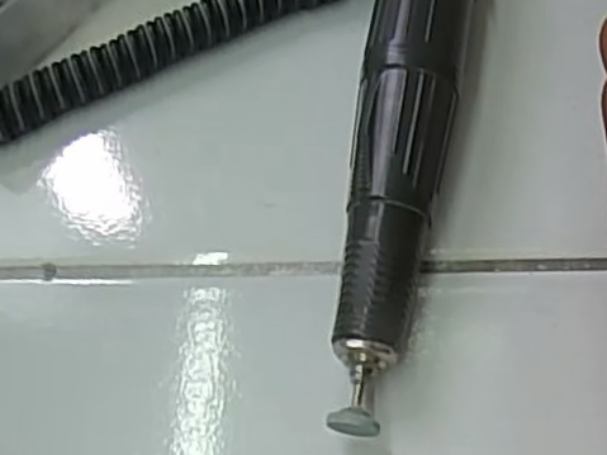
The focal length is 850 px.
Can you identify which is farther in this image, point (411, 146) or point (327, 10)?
point (327, 10)

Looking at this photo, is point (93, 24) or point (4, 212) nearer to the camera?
point (4, 212)

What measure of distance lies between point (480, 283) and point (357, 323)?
0.039 metres

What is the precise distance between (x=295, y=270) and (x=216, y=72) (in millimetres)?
68

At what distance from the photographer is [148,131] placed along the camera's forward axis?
0.237 meters

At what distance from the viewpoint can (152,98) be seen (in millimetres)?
242

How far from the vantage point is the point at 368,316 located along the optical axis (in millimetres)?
187

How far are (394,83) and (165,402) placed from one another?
9.3 centimetres

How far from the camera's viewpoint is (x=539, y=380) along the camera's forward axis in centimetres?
19.6

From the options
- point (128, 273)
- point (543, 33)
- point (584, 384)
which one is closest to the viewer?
point (584, 384)

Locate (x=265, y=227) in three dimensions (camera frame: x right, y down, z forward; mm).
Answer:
(-10, 0, 221)

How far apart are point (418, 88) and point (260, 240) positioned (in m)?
0.056

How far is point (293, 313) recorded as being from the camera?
208mm

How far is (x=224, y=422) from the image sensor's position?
197 mm

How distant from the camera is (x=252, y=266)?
0.216 meters

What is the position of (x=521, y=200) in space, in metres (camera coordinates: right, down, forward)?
(0.057, -0.007, 0.220)

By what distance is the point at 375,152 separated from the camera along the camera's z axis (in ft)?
0.663

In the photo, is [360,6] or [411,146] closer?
[411,146]

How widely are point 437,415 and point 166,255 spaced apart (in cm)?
7.8

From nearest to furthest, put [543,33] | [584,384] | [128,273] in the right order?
[584,384] → [128,273] → [543,33]

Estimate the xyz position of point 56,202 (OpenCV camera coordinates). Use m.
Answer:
(-0.065, -0.007, 0.228)

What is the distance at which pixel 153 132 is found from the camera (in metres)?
0.236

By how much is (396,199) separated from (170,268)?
0.199ft
